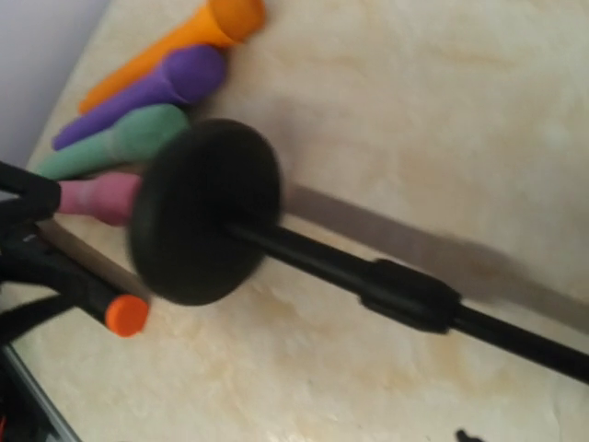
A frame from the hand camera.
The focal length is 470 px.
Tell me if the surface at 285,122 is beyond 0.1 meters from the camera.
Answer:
Yes.
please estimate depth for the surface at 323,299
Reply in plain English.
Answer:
Looks like 0.277 meters.
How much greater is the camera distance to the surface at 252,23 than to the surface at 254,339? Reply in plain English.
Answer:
Around 0.069 meters, I think.
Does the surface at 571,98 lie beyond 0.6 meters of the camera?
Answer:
No.
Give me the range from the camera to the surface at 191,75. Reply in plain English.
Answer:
It's roughly 0.358 meters from the lens.
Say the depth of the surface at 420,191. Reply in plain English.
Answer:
I'd estimate 0.265 meters.
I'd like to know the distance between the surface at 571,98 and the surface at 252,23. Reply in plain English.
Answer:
About 0.246 meters.
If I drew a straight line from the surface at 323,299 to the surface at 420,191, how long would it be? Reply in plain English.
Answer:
I get 0.085 meters.
